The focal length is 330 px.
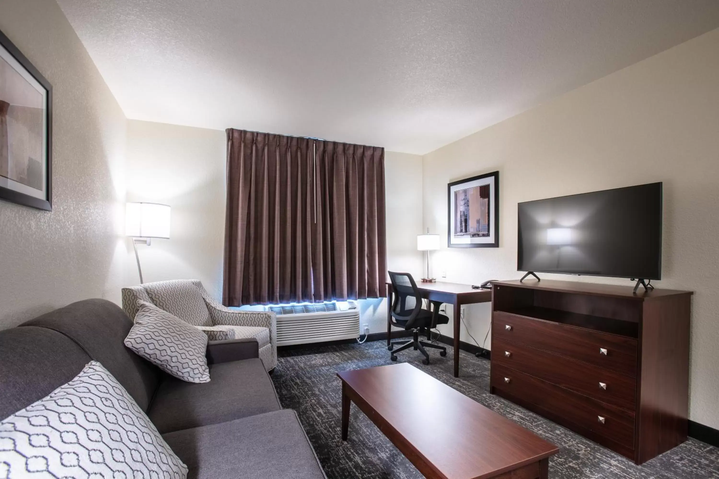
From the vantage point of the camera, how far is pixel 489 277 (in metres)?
3.53

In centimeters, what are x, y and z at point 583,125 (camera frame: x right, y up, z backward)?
(179, 91, -266)

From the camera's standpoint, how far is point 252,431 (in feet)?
4.07

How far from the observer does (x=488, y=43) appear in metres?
2.08

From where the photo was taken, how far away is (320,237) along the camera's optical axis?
3879 millimetres

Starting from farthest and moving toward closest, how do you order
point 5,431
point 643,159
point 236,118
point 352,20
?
point 236,118
point 643,159
point 352,20
point 5,431

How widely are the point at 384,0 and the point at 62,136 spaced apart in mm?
1873

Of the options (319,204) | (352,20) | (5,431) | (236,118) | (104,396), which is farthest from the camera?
(319,204)

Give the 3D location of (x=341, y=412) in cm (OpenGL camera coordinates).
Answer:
(-12, -116, -223)

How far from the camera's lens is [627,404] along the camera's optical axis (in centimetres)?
184

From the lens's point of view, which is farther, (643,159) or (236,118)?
(236,118)

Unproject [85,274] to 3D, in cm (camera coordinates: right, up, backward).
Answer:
(-177, -23, -215)

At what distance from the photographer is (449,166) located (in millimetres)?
4117

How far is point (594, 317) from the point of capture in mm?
2385

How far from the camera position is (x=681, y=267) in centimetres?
210

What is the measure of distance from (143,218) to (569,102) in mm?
3717

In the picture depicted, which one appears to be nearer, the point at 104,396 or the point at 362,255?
the point at 104,396

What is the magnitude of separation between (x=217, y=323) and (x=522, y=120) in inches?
133

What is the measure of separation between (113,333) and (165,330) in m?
0.26

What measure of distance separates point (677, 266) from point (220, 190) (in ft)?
12.8

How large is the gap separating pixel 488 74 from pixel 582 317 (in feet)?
6.20

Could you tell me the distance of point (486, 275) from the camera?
11.7ft

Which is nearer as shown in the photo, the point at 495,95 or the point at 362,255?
the point at 495,95
